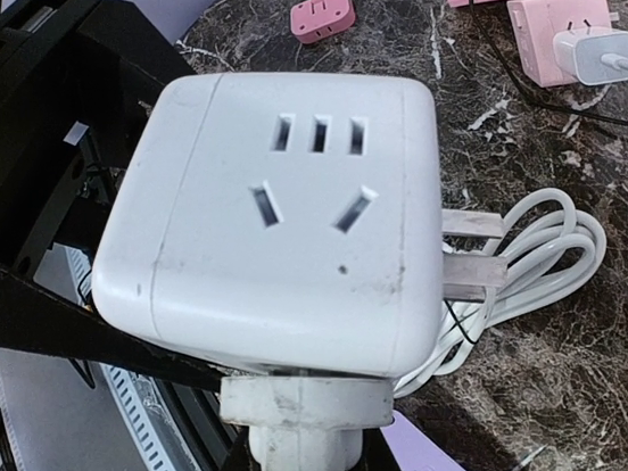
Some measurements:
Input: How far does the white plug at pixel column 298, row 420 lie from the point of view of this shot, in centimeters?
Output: Approximately 5.9 centimeters.
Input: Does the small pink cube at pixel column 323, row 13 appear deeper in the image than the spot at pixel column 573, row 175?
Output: yes
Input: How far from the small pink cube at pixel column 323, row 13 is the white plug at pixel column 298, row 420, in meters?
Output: Roughly 0.380 meters in a straight line.
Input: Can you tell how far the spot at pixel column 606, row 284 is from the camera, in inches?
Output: I'd estimate 7.8 inches.
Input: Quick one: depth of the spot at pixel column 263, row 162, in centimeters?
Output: 6.2 centimeters from the camera.
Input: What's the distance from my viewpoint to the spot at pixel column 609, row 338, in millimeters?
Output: Close to 190 millimeters.
